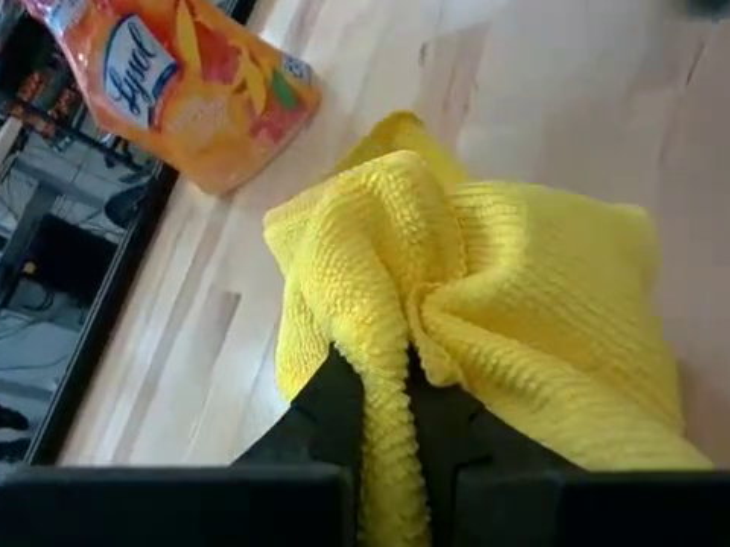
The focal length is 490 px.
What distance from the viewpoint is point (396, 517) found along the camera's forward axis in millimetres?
71

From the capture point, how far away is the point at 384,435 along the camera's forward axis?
0.076 meters

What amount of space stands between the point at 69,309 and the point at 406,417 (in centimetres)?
302.1

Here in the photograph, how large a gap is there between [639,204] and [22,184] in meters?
3.036

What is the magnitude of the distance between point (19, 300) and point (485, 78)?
2907mm

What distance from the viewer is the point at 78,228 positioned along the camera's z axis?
254.9cm

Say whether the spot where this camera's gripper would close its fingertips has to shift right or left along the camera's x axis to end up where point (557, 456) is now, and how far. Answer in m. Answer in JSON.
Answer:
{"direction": "right", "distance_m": 0.022}

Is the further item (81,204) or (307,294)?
(81,204)

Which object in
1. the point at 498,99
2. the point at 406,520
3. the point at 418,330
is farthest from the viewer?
the point at 498,99

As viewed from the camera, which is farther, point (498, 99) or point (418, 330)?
point (498, 99)

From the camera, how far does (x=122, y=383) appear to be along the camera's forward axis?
0.393m

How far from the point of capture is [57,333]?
2.712 m

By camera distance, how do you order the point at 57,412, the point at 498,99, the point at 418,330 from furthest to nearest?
the point at 57,412 → the point at 498,99 → the point at 418,330

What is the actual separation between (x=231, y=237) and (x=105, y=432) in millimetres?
187

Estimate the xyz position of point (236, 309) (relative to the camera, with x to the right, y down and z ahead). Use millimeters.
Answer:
(-87, 24, 326)

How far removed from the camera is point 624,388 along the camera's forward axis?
0.338 ft

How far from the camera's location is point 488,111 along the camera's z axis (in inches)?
9.77

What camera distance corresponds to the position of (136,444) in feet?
1.116

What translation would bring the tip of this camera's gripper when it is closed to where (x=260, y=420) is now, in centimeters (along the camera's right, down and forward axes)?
(-5.9, 6.1, 15.7)

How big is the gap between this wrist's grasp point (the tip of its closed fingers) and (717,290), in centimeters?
11.6

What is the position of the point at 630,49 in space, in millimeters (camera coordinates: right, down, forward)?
(109, -92, 211)

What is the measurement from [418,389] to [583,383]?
3.0 cm

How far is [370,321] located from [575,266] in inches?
1.88

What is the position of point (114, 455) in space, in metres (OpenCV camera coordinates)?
(-0.188, 0.137, 0.353)

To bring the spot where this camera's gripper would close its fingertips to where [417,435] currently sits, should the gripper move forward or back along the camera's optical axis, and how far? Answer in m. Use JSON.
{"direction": "back", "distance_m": 0.037}

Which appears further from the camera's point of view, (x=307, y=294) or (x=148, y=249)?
(x=148, y=249)

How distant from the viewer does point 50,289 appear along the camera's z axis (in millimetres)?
2504
